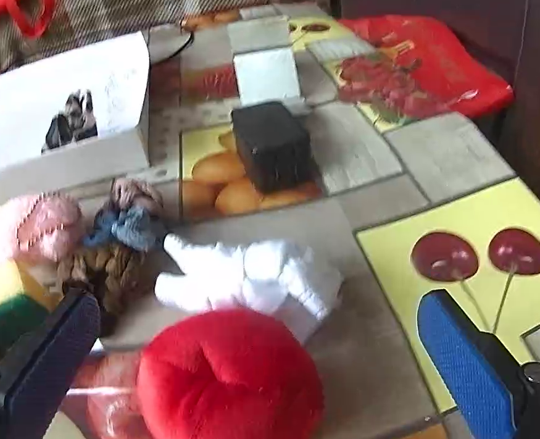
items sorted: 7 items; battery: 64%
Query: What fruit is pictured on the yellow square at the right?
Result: The yellow square at the right is printed with dark red cherries.
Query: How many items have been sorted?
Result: 7 items
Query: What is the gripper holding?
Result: Nothing
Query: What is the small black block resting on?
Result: The patterned tablecloth
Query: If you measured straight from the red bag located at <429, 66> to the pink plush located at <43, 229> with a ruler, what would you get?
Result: Around 61.8 cm, point to point.
